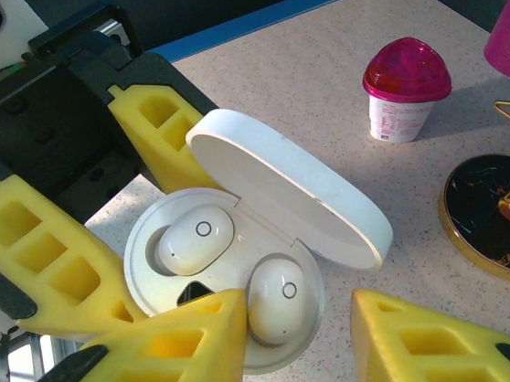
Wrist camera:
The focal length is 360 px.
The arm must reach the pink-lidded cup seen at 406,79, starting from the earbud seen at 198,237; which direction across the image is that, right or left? right
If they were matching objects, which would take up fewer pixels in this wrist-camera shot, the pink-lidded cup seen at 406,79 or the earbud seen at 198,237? the pink-lidded cup
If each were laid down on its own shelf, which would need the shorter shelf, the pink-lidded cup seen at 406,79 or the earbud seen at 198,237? the earbud
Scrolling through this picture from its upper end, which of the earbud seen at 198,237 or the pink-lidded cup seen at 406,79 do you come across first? the pink-lidded cup
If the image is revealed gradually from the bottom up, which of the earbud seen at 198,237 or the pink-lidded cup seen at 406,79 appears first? the earbud
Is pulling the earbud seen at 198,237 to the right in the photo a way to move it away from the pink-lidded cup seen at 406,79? no
